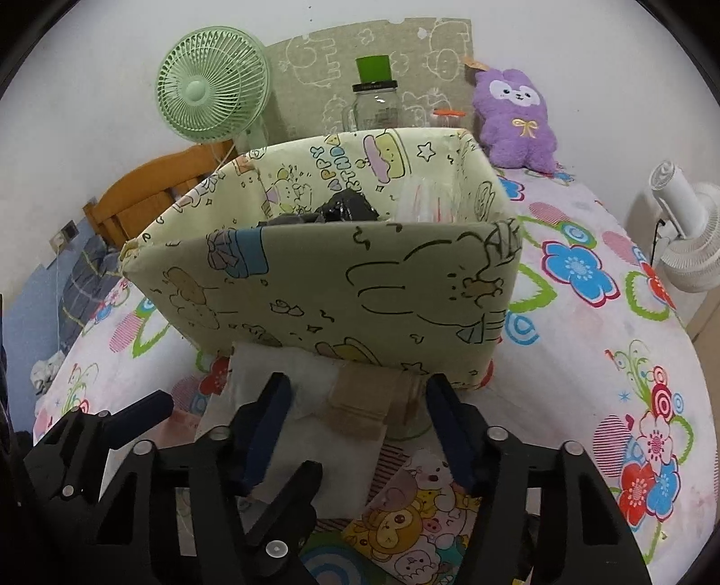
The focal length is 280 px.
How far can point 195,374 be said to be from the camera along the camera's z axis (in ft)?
0.57

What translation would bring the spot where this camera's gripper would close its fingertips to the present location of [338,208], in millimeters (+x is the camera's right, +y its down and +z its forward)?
(-15, -110, 64)

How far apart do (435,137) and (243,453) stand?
216mm

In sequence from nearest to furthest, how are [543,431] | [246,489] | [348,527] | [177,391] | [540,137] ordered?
[246,489] → [348,527] → [543,431] → [177,391] → [540,137]

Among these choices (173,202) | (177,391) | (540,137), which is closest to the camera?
(177,391)

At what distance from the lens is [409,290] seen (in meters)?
0.09

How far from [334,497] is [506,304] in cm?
10.5

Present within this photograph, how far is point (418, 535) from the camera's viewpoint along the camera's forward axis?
2.96 inches

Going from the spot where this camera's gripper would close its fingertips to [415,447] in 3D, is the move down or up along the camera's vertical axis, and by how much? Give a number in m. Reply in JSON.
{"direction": "down", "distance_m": 0.032}

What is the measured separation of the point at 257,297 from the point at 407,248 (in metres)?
0.07

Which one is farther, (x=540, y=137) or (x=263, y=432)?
(x=540, y=137)

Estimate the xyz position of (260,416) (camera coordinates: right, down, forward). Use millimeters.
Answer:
(-33, 37, 85)

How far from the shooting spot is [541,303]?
0.17 meters

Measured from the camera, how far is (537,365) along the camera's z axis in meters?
0.14

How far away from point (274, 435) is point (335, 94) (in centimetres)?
59.7

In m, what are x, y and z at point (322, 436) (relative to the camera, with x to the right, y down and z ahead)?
(-0.016, 0.058, 0.115)

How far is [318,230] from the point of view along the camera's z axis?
0.268 feet

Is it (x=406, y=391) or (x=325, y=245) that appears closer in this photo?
(x=325, y=245)

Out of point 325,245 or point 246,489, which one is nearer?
point 246,489

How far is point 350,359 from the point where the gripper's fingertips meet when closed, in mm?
13

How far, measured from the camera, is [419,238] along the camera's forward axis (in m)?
0.07

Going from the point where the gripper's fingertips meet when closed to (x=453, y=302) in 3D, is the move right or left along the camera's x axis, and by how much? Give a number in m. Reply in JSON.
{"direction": "right", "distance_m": 0.031}

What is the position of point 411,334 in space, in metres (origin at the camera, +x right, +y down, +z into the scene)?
(0.021, 0.010, 0.108)

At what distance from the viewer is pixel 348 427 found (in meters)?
0.12

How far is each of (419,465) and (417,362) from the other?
46mm

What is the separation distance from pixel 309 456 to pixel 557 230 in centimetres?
29.3

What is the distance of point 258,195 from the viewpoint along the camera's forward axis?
0.745 ft
